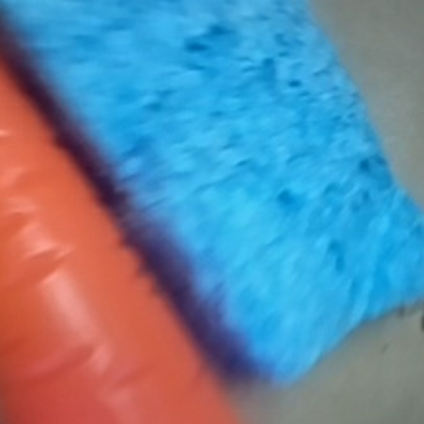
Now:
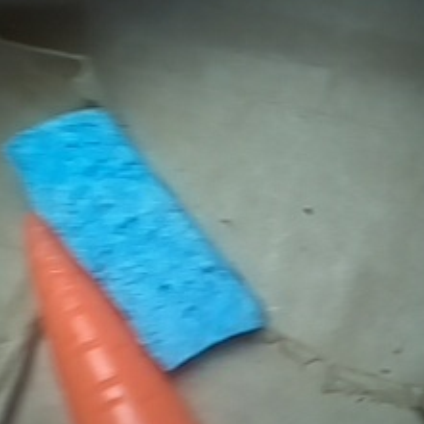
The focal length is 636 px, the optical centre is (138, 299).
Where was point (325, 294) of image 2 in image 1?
out of view
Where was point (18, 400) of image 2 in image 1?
out of view
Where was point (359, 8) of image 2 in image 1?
out of view
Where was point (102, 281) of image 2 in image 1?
[143, 179]
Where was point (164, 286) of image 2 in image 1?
[283, 196]
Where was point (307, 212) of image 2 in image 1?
out of view
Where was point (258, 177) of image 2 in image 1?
[375, 9]
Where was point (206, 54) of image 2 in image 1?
out of view
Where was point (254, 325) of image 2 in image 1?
out of view
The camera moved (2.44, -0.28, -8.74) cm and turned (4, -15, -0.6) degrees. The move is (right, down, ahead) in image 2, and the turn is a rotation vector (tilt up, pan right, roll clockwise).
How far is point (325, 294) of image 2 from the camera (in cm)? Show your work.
Match in image 1: out of view, so can't triangulate
Depth: about 16.1 cm
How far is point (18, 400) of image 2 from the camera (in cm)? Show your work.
Match in image 1: out of view, so can't triangulate
Depth: about 16.7 cm
